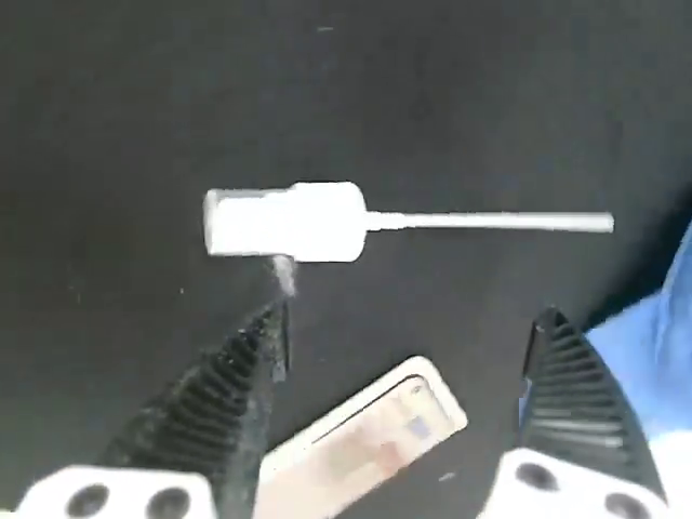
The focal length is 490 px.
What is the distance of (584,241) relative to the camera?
0.216 m

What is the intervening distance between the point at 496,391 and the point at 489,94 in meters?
0.169

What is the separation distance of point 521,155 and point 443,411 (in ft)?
0.449

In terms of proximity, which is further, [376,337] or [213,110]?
[376,337]

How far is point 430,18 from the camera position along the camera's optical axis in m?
0.129

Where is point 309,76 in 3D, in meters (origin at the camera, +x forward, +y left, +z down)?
(0.125, 0.008, -0.045)

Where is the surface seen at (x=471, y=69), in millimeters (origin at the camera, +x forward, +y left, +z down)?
(143, -39, -54)

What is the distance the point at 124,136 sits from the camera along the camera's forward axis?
115 millimetres

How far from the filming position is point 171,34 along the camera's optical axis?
10.7 centimetres

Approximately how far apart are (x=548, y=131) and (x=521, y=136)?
0.038ft

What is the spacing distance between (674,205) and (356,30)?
0.186m

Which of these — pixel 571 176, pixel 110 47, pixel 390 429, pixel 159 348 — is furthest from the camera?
pixel 390 429

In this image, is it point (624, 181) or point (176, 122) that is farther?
point (624, 181)

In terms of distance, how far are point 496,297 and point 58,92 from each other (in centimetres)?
17.6

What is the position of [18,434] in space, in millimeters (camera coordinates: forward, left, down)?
(151, 99, 55)

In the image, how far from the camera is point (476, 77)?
14.5 cm

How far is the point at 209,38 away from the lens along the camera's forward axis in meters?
0.111

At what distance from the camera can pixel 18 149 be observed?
108 millimetres

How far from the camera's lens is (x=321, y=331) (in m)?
0.181

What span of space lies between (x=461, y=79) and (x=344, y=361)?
11.3 cm

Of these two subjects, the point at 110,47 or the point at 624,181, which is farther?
the point at 624,181

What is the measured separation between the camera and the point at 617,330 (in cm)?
23.9

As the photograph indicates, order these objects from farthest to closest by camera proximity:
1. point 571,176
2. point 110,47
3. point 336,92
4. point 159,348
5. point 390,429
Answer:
point 390,429 > point 571,176 > point 159,348 > point 336,92 > point 110,47
